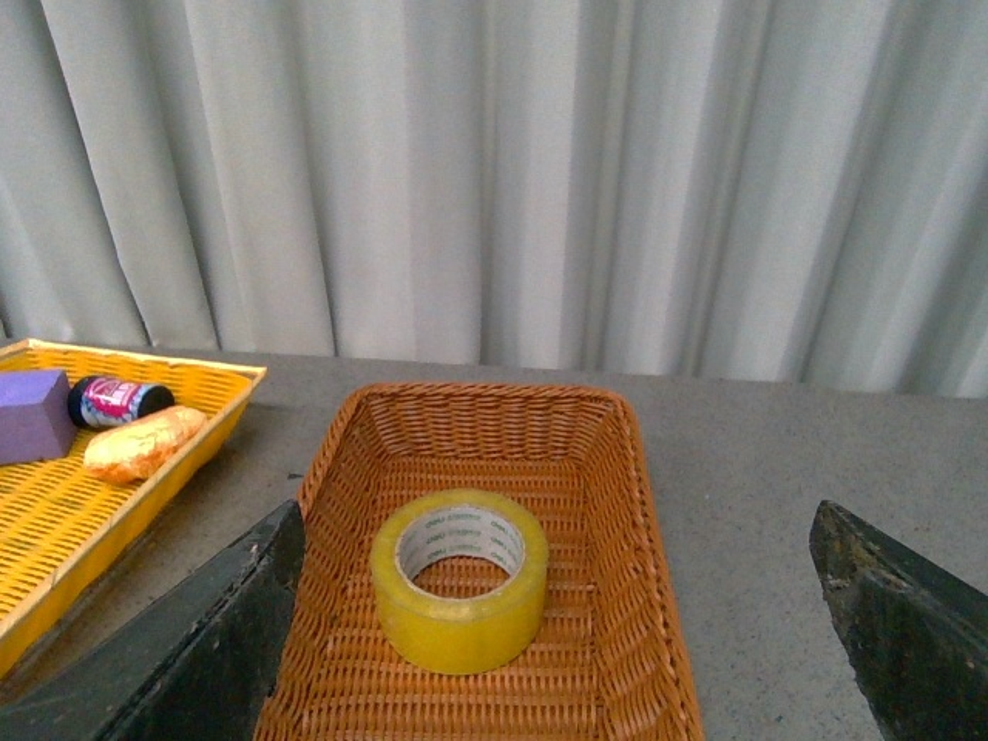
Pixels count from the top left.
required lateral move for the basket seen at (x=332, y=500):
left
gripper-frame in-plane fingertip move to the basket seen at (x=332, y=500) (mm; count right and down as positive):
(-126, 230)
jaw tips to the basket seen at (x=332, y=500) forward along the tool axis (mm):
264
